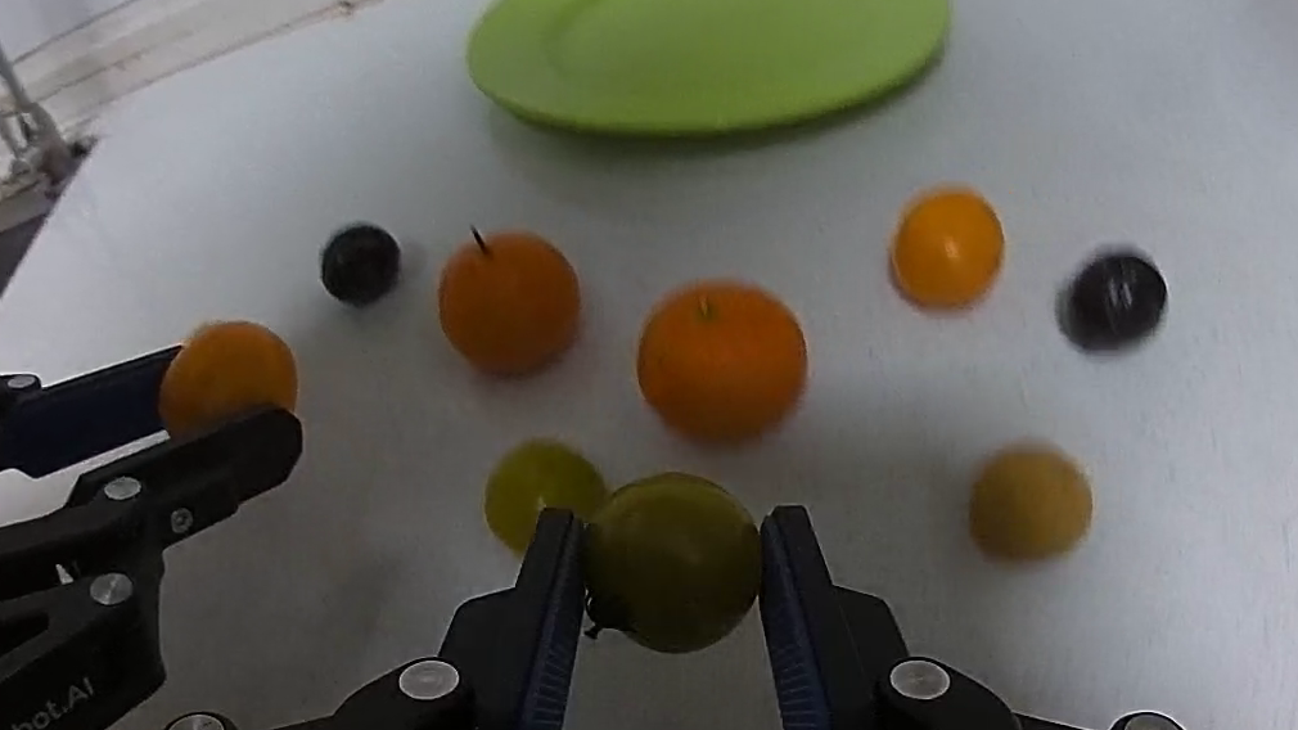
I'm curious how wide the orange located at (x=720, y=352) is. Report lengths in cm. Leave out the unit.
4.0
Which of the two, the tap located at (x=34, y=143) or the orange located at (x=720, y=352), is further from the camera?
tap
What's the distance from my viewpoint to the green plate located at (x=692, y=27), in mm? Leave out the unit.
348
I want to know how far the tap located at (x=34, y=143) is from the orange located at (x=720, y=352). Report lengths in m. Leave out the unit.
0.486
